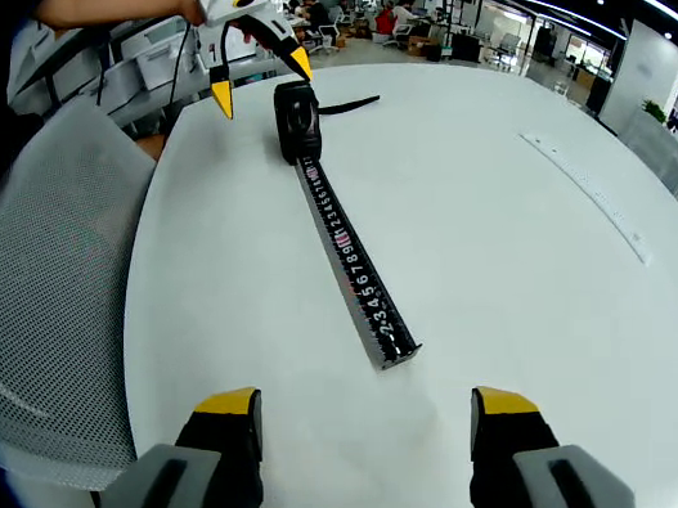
The distance from the camera to the black tape measure at 297,117 is 26 centimetres.
The distance from the camera to the spot at 161,226 is 25 centimetres.
The distance from the camera to the spot at 322,310 is 19 centimetres.
The distance from the camera to the spot at 359,97 is 43 centimetres.
The distance from the camera to the spot at 413,385 is 15 centimetres.
